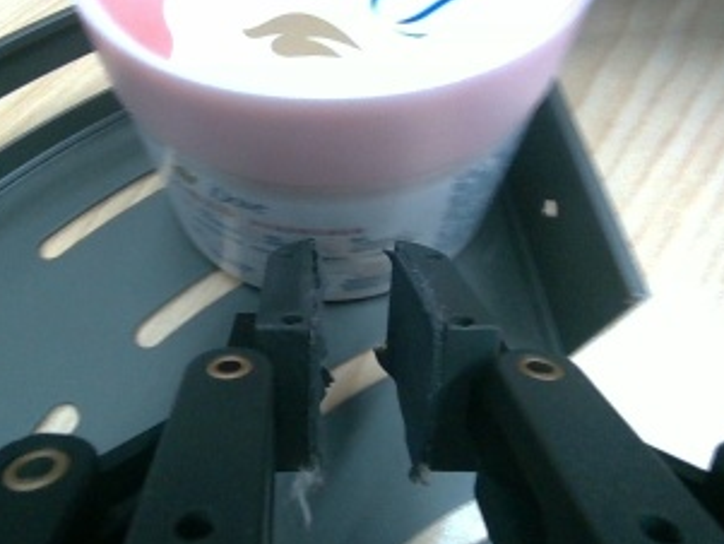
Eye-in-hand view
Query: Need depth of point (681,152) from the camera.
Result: 17 cm
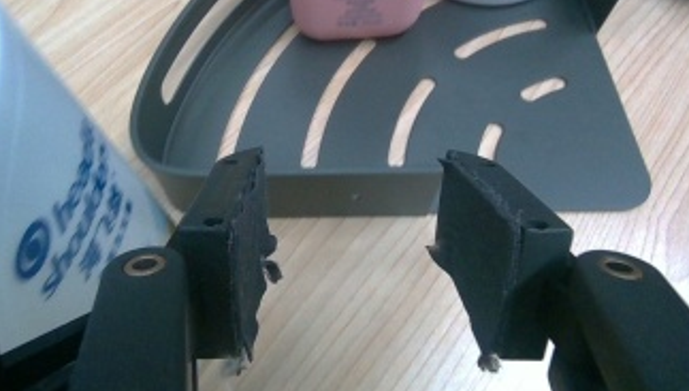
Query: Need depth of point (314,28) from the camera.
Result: 23 cm
